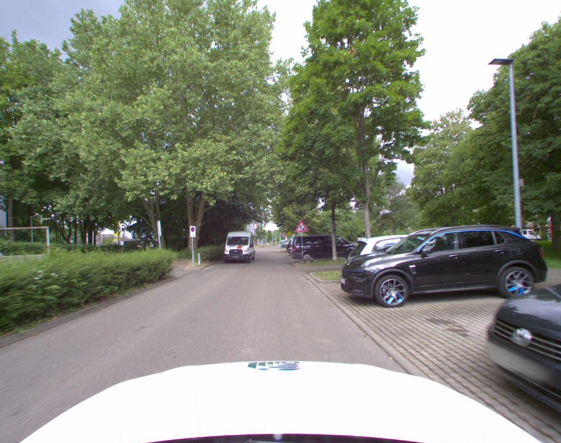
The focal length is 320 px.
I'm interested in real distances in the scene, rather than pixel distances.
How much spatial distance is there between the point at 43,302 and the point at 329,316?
17.9 ft

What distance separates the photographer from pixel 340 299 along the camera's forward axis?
316 inches

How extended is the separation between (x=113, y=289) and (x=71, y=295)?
5.14ft

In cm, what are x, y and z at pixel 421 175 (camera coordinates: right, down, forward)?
(1693, -540, 3945)

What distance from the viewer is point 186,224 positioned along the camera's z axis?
3032 centimetres

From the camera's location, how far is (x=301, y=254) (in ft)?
73.5

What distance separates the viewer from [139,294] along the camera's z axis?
9.31 meters

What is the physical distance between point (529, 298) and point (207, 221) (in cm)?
2914

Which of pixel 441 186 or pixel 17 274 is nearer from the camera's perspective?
pixel 17 274

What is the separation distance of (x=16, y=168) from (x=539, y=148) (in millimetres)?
36800

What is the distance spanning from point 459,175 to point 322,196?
1821 cm

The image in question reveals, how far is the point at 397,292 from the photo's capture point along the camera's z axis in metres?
6.91

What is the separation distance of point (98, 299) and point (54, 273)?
6.93 feet

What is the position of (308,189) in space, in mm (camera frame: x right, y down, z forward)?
(1495, -1697, 17520)

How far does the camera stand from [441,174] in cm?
3779

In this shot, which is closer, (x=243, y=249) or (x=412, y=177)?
(x=243, y=249)

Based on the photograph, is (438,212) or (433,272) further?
(438,212)

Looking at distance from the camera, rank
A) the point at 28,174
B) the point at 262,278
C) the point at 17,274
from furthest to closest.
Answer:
the point at 28,174 > the point at 262,278 > the point at 17,274

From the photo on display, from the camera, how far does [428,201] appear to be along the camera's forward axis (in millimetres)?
40757

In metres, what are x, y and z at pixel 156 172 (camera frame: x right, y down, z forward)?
(-7.32, -2.80, 18.58)

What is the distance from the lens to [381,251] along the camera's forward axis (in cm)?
845

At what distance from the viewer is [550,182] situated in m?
14.5

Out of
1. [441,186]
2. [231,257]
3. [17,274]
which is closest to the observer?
[17,274]
